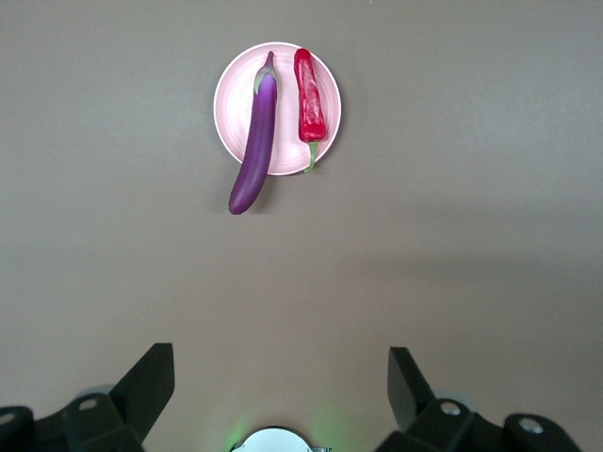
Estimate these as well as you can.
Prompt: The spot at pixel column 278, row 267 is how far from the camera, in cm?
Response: 63.7 cm

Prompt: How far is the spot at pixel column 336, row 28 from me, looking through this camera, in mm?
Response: 559 mm

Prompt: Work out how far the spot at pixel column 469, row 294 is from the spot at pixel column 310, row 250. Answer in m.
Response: 0.284 m

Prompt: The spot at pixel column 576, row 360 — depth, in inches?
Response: 25.1 in

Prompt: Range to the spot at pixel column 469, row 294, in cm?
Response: 62.5 cm

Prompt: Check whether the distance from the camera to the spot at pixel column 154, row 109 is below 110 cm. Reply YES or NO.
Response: YES

